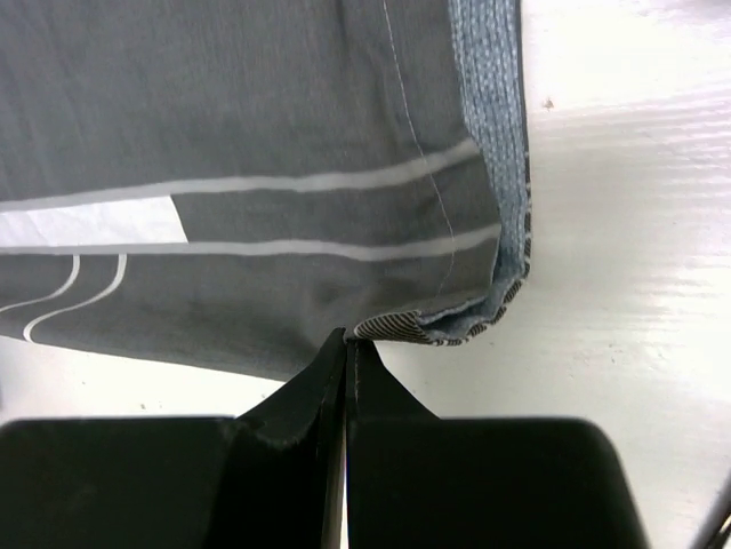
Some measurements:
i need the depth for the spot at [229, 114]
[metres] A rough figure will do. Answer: Roughly 0.18 m.
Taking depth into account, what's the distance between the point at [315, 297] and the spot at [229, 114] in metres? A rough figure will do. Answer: Roughly 0.08 m.
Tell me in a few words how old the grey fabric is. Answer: Can't tell from a photo.
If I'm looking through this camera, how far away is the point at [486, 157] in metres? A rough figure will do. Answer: Roughly 0.14 m.
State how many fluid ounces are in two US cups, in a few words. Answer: 16 US fluid ounces.
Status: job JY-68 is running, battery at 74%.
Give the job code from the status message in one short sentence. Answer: The job code is JY-68.
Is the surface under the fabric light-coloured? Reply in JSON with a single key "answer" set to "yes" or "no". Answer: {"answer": "yes"}
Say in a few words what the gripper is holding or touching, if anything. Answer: The edge of a grey cloth.
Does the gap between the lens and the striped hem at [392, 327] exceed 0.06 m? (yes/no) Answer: Yes.
